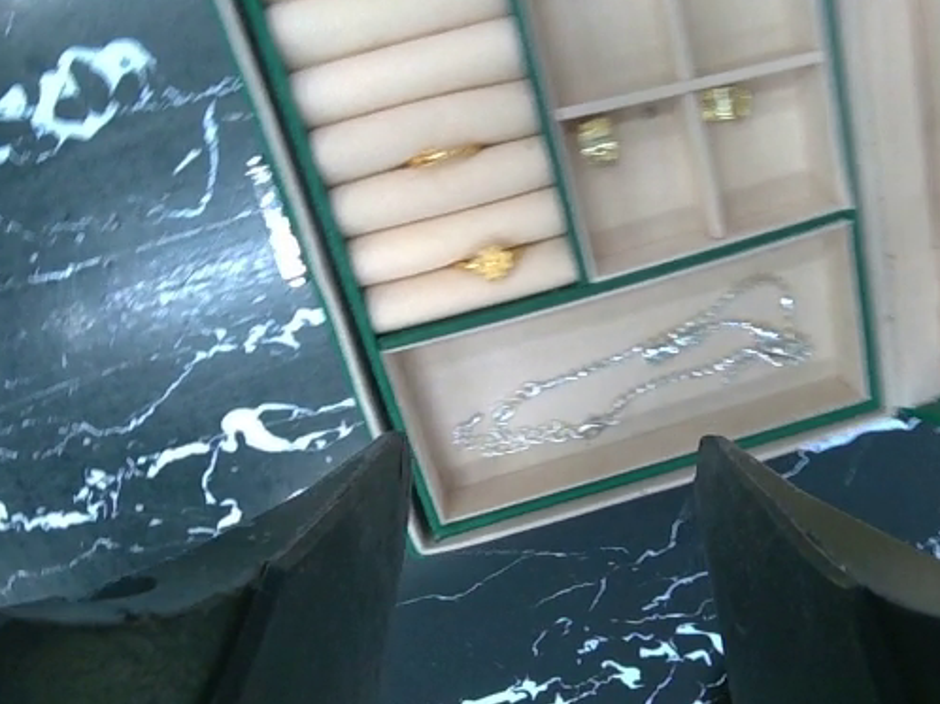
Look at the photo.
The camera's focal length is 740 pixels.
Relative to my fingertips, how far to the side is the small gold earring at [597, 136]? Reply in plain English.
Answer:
The sideways correction needed to align the end effector with the small gold earring at [597, 136] is 13 millimetres right.
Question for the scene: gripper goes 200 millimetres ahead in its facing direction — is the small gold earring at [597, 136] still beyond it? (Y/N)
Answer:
N.
